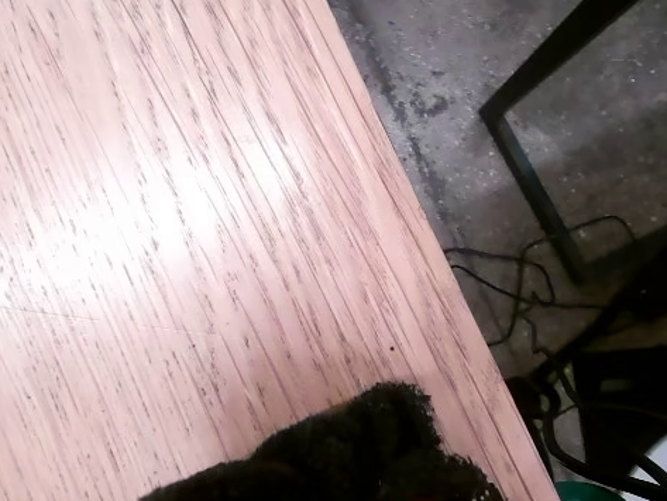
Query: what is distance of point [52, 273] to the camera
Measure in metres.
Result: 0.096
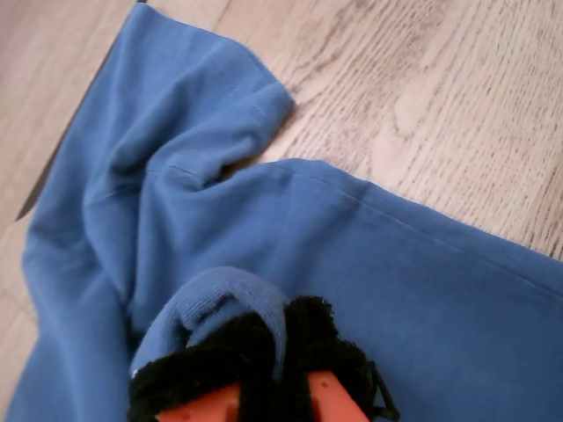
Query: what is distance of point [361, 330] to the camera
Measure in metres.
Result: 0.135
